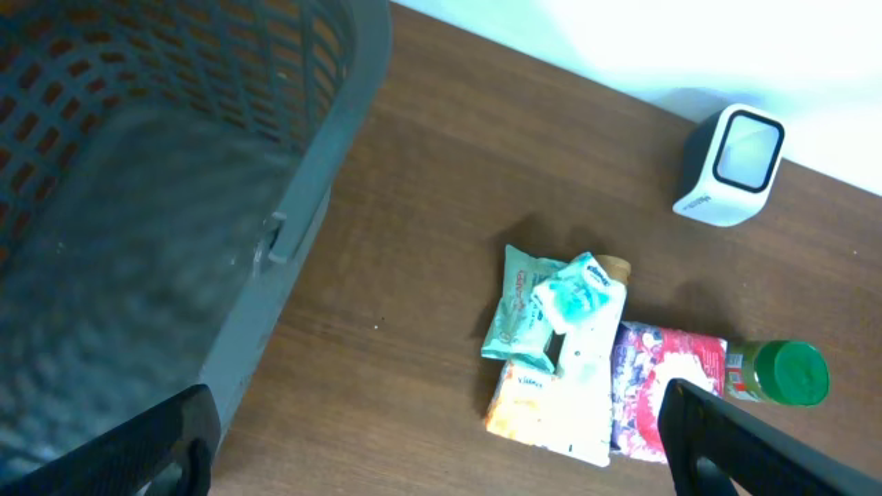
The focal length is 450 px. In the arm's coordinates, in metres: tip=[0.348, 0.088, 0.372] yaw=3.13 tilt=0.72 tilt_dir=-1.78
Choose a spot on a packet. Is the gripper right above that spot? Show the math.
Packet: pixel (518, 335)
Going straight down, the gripper lands at: (374, 370)
Error right in the image: about 0.144 m
Error up in the image: about 0.038 m
Image right, in the arm's axes = (cos(yaw), sin(yaw)) = (cos(3.13), sin(3.13)) = (-1.000, 0.012)
Image up, in the arm's axes = (-sin(yaw), cos(yaw)) = (-0.012, -1.000)
Move = error right * image right + error up * image up = 0.144 * (-1.000, 0.012) + 0.038 * (-0.012, -1.000) = (-0.144, -0.036) m
New position = tip + move = (0.348, 0.088) + (-0.144, -0.036) = (0.204, 0.052) m
Length of the move = sqrt((-0.144)^2 + (-0.036)^2) = 0.148 m
Lined up (within 0.02 m)? 0.148 >= 0.02, so no
